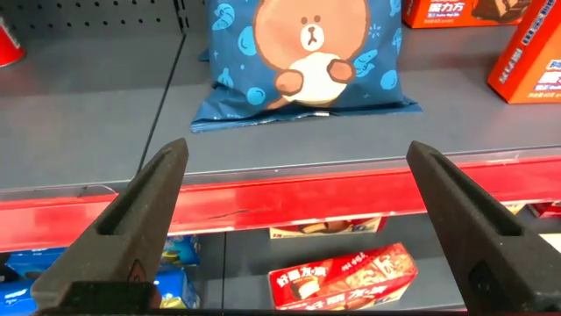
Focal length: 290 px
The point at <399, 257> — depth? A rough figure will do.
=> 50 cm
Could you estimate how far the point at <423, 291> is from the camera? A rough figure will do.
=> 55 cm
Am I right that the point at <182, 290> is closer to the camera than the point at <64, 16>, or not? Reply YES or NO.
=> NO
